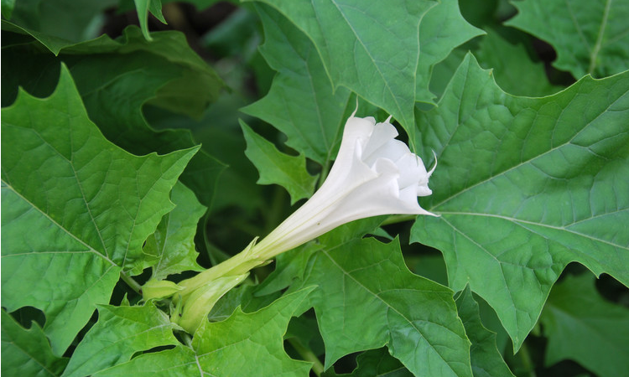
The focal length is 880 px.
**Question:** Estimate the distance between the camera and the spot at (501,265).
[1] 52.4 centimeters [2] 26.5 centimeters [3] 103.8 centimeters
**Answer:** [2] 26.5 centimeters

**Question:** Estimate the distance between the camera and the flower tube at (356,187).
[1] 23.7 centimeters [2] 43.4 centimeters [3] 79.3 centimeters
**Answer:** [1] 23.7 centimeters

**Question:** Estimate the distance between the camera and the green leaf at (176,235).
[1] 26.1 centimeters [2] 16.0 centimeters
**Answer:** [1] 26.1 centimeters

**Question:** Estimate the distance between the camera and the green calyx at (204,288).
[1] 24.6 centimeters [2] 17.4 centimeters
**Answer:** [1] 24.6 centimeters

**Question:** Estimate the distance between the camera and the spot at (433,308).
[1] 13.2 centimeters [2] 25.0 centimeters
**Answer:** [2] 25.0 centimeters

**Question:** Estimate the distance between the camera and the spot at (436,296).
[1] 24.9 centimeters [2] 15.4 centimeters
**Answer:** [1] 24.9 centimeters

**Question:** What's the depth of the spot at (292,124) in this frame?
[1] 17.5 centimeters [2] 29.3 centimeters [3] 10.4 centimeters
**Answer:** [2] 29.3 centimeters

